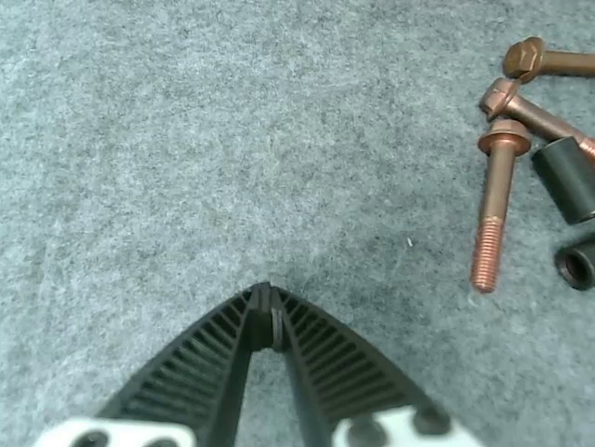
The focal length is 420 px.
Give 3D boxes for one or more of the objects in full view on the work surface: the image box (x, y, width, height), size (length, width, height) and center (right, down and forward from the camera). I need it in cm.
1. copper flange bolt: [471, 119, 60, 173]; [7.3, 1.8, 1.6]; [8.4, -0.7, 17.6] cm

